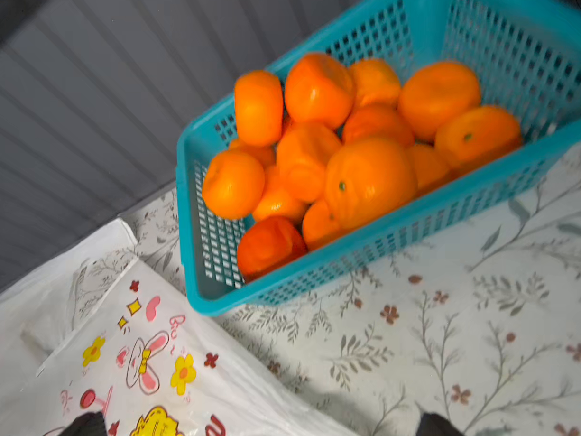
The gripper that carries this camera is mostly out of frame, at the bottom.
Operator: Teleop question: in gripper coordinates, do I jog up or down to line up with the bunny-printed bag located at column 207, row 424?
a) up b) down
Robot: b
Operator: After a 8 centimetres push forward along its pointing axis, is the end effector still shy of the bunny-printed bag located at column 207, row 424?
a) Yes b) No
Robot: a
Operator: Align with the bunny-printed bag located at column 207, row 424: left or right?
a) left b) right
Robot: a
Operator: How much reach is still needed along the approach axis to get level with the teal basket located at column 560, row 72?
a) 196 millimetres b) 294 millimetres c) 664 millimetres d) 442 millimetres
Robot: a
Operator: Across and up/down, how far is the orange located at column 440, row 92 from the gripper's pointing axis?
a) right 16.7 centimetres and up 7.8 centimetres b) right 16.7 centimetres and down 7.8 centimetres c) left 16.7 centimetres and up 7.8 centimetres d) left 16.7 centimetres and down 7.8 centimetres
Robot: a
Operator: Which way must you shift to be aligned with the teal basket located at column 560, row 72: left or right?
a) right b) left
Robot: a
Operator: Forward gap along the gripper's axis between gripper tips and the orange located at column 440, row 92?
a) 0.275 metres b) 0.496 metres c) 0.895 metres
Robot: a
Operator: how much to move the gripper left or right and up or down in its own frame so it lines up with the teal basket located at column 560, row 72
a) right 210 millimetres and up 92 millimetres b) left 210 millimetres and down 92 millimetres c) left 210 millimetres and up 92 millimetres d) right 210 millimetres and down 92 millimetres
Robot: a
